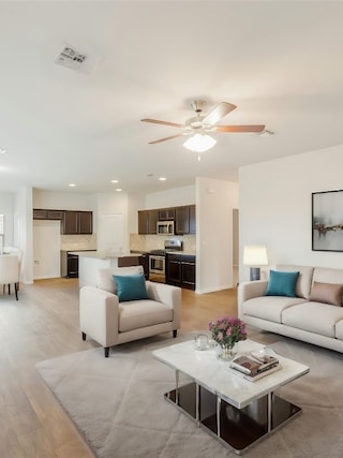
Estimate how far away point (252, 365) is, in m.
2.26
